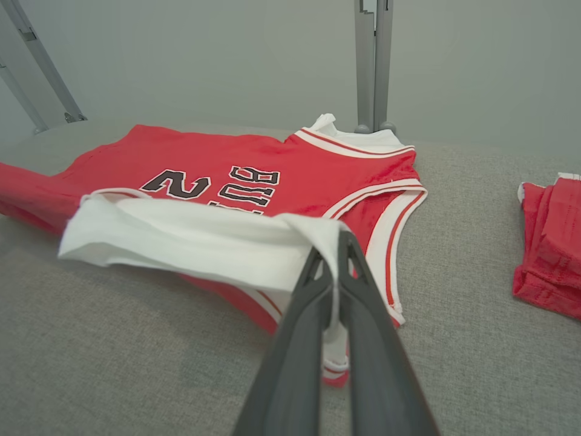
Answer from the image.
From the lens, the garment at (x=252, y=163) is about 35 centimetres away.
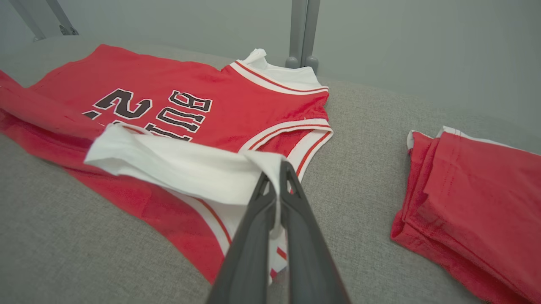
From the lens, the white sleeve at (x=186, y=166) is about 12 centimetres away.
